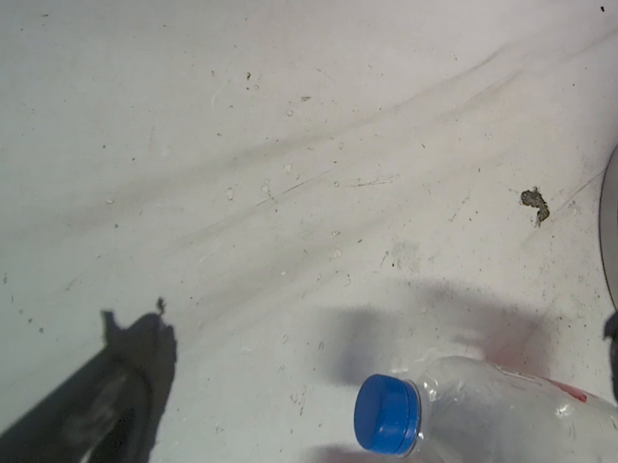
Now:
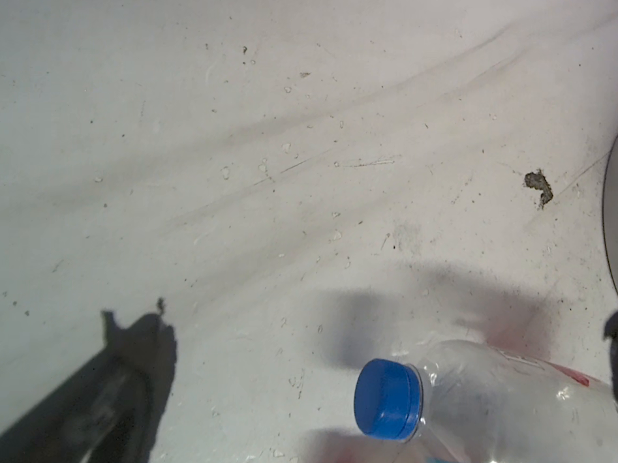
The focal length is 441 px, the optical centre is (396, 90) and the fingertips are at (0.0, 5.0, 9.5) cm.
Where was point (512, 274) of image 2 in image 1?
[510, 292]
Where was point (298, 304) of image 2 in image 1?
[300, 321]
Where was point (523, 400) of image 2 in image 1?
[521, 415]
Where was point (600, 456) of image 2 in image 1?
out of view
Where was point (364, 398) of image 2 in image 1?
[363, 413]
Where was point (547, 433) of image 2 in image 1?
[545, 448]
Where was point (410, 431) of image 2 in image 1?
[409, 446]
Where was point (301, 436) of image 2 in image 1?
[302, 452]
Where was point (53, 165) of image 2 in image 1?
[67, 188]
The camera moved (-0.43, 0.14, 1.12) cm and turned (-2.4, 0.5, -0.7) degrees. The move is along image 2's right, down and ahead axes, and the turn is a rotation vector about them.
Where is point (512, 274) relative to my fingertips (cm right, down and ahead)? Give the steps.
Same point in image 1: (510, 292)
Lens distortion: small
Corrected for the turn = (510, 292) rotated by (2.4, -0.5, 0.7) degrees = (502, 271)
Shift in x = 502 - 512 = -10 px
Pixels from centre = 502 - 396 = 106 px
Depth = (focal length · move right - pixels from centre · move ahead) / shift = (441 · (-0.43) - 106 · 1.12) / (-10) = (-189.63 - 118.72) / (-10) = -308.35 / (-10) = 30.8 cm
Right of the camera ≈ 8.2 cm
Down from the camera ≈ 12.1 cm
Offset = (right, down, depth) - fingertips = (8.2, 12.1, 30.8) - (0.0, 5.0, 9.5) = (8.2, 7.1, 21.3) cm
Between the fingers? no
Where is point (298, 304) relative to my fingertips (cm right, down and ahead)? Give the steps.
Same point in image 1: (300, 321)
Lens distortion: small
Corrected for the turn = (300, 321) rotated by (2.4, -0.5, 0.7) degrees = (295, 297)
Shift in y = 297 - 304 = -7 px, too small to triangulate
Estimated depth ≈ 23.1 cm
Right of the camera ≈ -5.1 cm
Down from the camera ≈ 10.5 cm
Offset = (right, down, depth) - fingertips = (-5.1, 10.5, 23.1) - (0.0, 5.0, 9.5) = (-5.1, 5.5, 13.6) cm
Between the fingers? no
